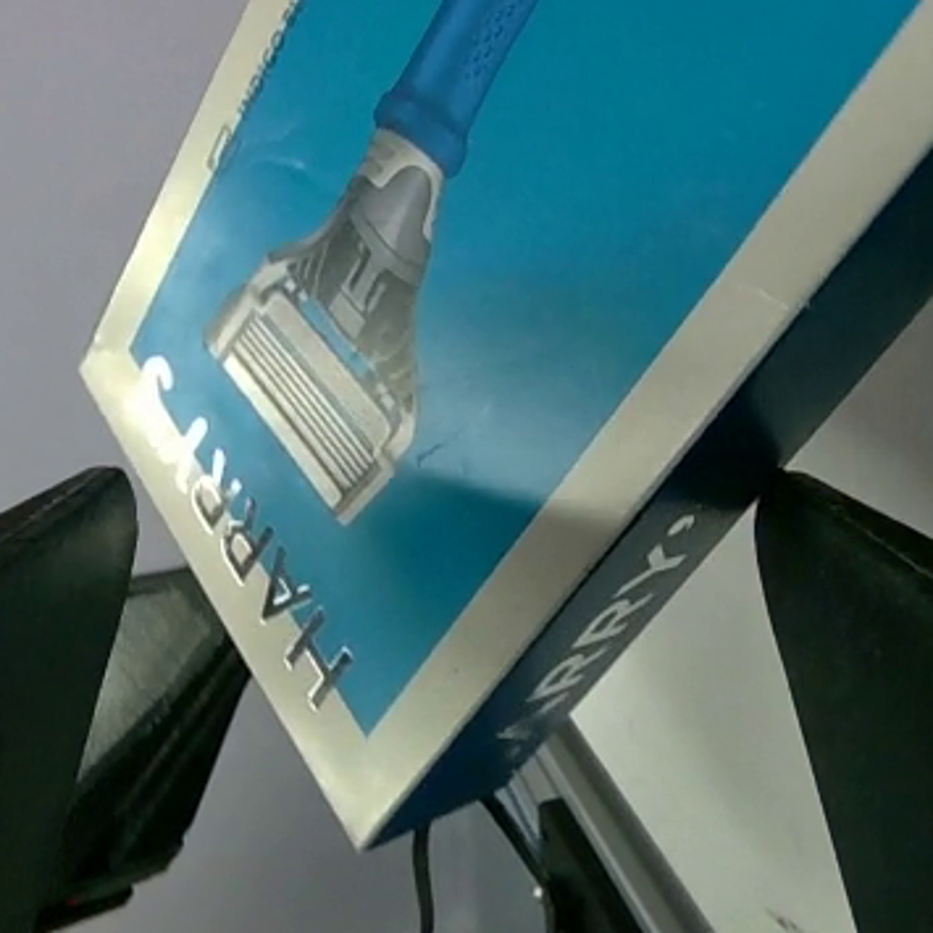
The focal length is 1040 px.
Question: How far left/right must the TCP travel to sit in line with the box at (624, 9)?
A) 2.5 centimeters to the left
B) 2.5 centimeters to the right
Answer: B) 2.5 centimeters to the right

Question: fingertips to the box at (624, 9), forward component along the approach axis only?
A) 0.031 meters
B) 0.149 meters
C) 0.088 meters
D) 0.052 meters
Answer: A) 0.031 meters

